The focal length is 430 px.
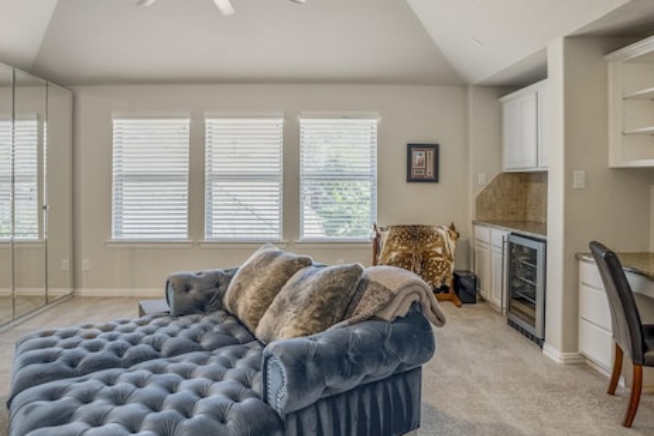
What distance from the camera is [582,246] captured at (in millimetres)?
3236

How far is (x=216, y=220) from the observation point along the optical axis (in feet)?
16.3

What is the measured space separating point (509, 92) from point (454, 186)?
4.10ft

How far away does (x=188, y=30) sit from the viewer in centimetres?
408

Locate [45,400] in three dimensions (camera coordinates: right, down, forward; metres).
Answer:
(-1.12, 0.72, 1.71)

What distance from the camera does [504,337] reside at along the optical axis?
3.79m

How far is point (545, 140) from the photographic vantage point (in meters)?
3.97

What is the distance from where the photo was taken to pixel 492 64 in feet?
13.6

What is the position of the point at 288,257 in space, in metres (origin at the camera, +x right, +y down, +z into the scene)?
(-0.24, 0.24, 2.66)

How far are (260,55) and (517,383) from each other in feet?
12.3

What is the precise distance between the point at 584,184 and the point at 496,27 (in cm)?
145

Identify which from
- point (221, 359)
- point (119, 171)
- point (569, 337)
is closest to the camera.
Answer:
point (221, 359)

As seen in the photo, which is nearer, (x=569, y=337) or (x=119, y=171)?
(x=569, y=337)

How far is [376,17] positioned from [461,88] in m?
1.51

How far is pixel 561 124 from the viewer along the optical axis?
318 cm

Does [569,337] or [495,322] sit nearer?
[569,337]

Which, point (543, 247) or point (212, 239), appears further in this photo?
point (212, 239)

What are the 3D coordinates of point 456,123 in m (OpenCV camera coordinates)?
(1.53, -1.13, 5.06)

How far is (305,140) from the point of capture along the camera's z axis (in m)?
4.95

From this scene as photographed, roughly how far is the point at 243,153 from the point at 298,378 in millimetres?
3601

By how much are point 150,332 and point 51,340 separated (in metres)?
0.50

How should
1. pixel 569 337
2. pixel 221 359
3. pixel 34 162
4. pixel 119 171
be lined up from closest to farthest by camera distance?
1. pixel 221 359
2. pixel 569 337
3. pixel 34 162
4. pixel 119 171

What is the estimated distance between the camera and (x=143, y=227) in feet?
16.1
